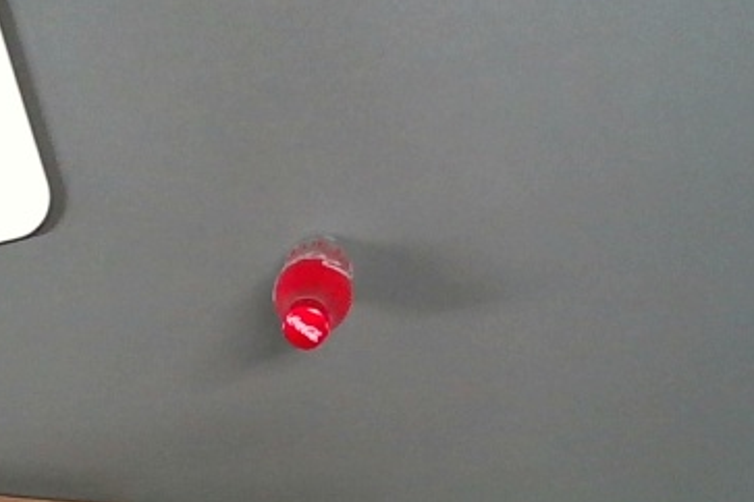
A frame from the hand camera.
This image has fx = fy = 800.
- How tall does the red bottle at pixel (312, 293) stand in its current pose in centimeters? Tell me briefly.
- In this pose, the height of the red bottle at pixel (312, 293) is 16.2 cm.
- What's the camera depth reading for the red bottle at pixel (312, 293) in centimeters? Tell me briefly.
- The red bottle at pixel (312, 293) has a depth from the camera of 49.2 cm.
